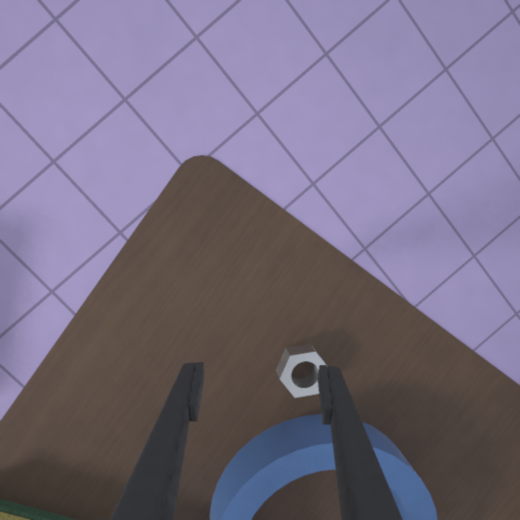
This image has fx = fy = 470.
<question>What planar nudge makes the fingers point straight at the spot at pixel (17, 103), in centimetres? A rough figure will do.</question>
<answer>left: 9 centimetres, up: 7 centimetres</answer>
<question>Can you tell me how I should move the hand, sideways, vertically and forward or back, to get to the spot at pixel (138, 50), in centimetres? A rough figure will do.</question>
<answer>left: 5 centimetres, up: 9 centimetres, forward: 8 centimetres</answer>
<question>how much do we shift the wrist sideways to center the fingers on the spot at pixel (326, 326)
Use centimetres. A rough figure will do.</question>
<answer>right: 3 centimetres</answer>
<question>Teleop check — nudging the hand 5 centimetres forward, would it still be short of the nut? Yes or no?</question>
<answer>no</answer>
<question>How much more must the gripper move forward for its fingers to be level with the spot at pixel (326, 326), in centimetres? A rough figure will do.</question>
<answer>approx. 5 centimetres</answer>
<question>From the wrist camera, does the nut show up left or right of the gripper?</question>
<answer>right</answer>
